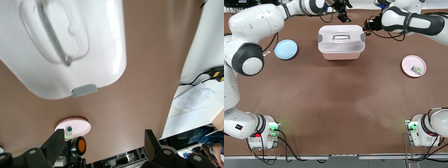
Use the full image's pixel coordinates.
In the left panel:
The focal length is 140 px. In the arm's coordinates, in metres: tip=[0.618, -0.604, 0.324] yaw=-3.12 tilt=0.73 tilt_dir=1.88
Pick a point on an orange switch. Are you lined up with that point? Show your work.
Orange switch: at (79, 146)
Spot straight below the gripper: (86, 58)
Gap right in the image ≈ -0.065 m
Gap up in the image ≈ -0.231 m
Image right, in the arm's axes = (cos(yaw), sin(yaw)) = (cos(-3.12), sin(-3.12)) = (-1.000, -0.022)
Image up, in the arm's axes = (-sin(yaw), cos(yaw)) = (0.022, -1.000)
Move = gap right × image right + gap up × image up = -0.065 × (-1.000, -0.022) + (-0.231) × (0.022, -1.000) = (0.060, 0.232) m
New position = tip + move = (0.618, -0.604) + (0.060, 0.232) = (0.678, -0.372) m
Distance to move = √(0.060² + 0.232²) = 0.240 m
Lined up (within 0.02 m)? 0.240 ≥ 0.02, so no
